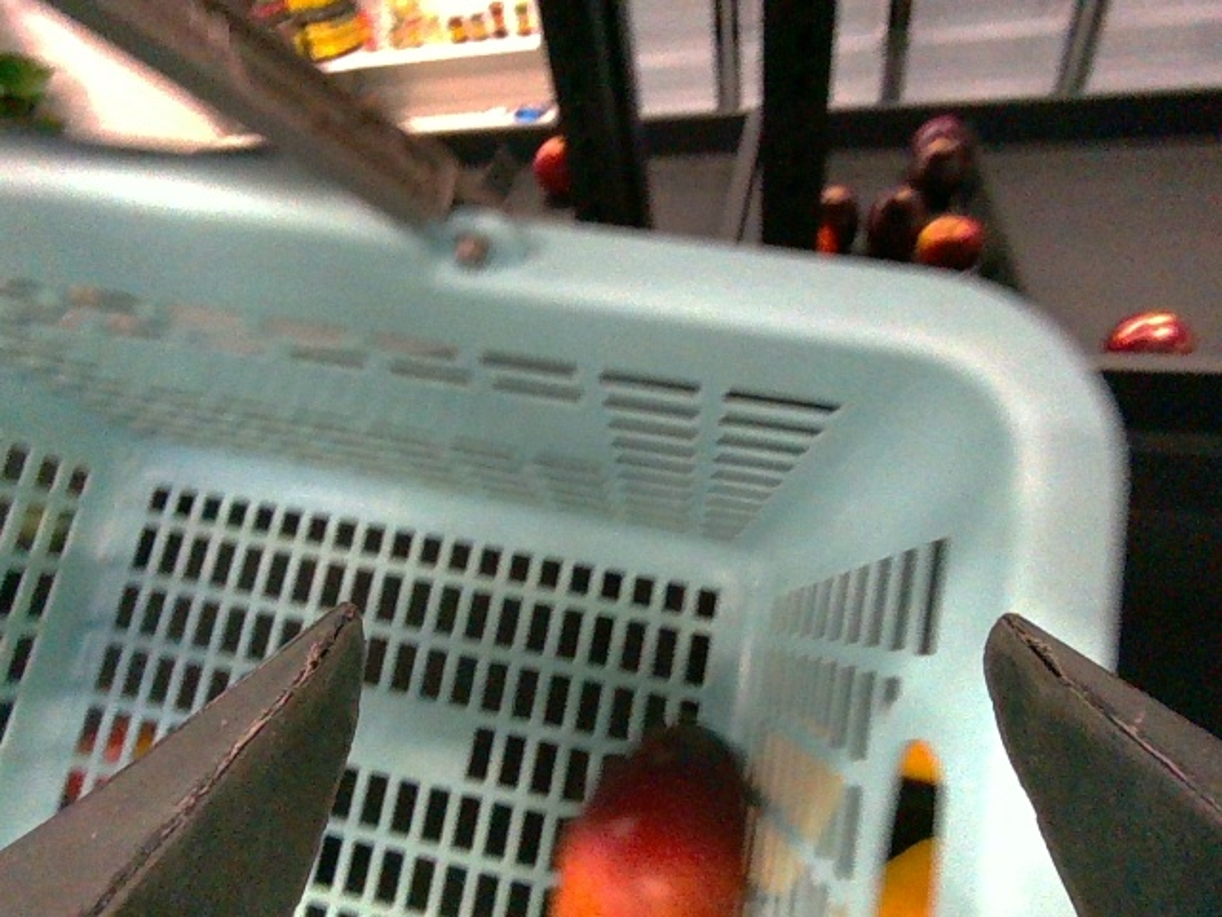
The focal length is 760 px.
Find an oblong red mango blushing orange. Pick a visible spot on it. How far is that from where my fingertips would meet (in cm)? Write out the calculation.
Where the fingertips would meet: pixel (671, 638), depth ≈ 10.0 cm
Oblong red mango blushing orange: pixel (655, 841), depth ≈ 26.5 cm
Forward = object depth - fingertip depth = 26.5 - 10.0 = 16.5 cm
Right of the fingertips ≈ 0.8 cm
Down from the fingertips ≈ 10.8 cm
Distance = sqrt(forward^2 + right^2 + down^2) = sqrt(16.5^2 + 0.8^2 + 10.8^2) = 19.7 cm
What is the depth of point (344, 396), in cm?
23.8
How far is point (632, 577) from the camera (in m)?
0.327
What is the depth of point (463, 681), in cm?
33.1
